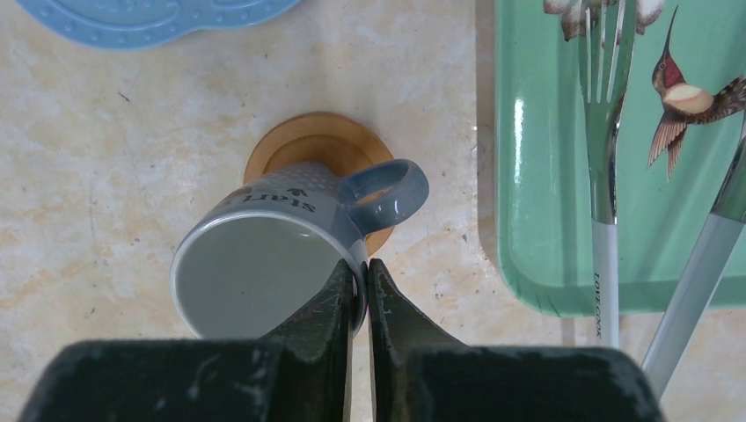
(1) To reach the grey-white cup, what x, y, z offset in centimetres should be added to the fingertip position? Axes are the camera's: x right, y up, z backward.
Solution: (-4.2, -0.1, -1.0)
